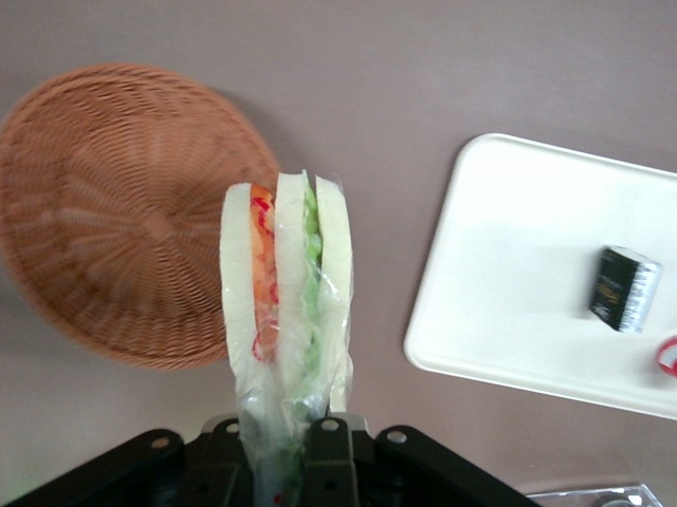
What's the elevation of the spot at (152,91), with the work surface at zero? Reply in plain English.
Its height is 4.7 cm.

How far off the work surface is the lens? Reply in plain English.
It's 42.3 cm up.

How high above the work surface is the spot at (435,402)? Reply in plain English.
It's 0.0 cm up.

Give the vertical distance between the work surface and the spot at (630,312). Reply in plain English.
It's 5.8 cm up.

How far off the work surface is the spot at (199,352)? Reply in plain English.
Its height is 5.0 cm.

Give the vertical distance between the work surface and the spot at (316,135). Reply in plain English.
Its height is 0.0 cm.

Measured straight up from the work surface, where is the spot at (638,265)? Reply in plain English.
It's 5.8 cm up.

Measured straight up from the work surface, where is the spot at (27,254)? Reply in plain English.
Its height is 3.8 cm.

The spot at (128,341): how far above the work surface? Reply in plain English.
Its height is 3.9 cm.

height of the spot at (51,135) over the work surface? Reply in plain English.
It's 3.2 cm up.

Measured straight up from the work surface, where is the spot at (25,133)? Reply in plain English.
It's 4.7 cm up.

